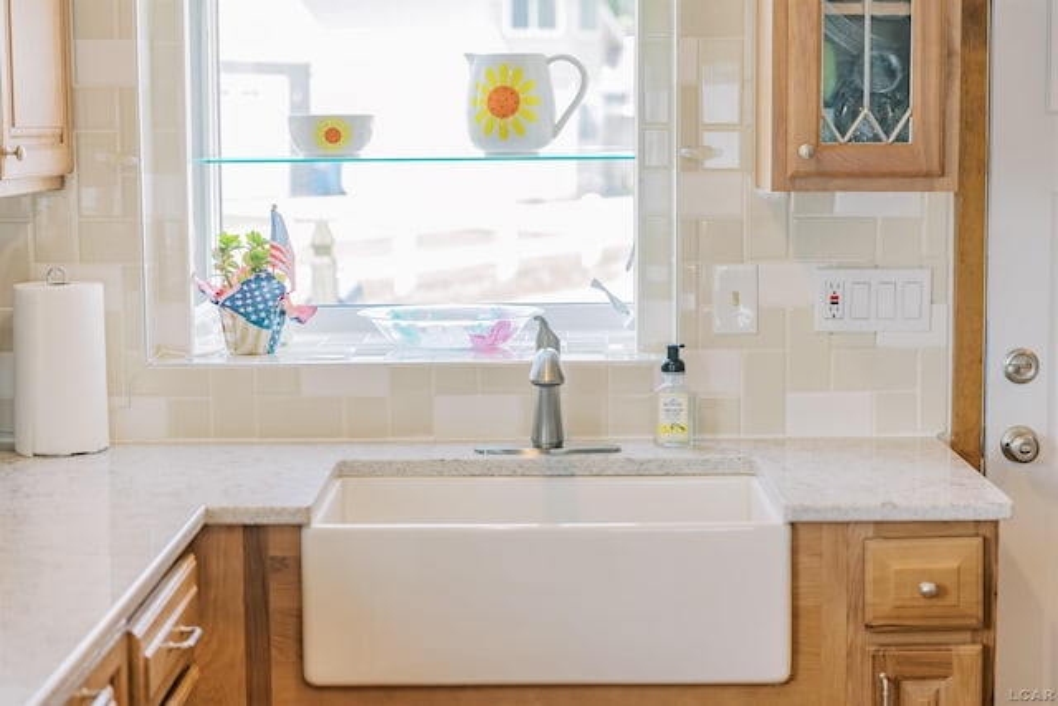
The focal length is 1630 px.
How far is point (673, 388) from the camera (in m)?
2.770
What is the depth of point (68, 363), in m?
2.699
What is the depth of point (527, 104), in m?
2.908
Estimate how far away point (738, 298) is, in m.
2.859
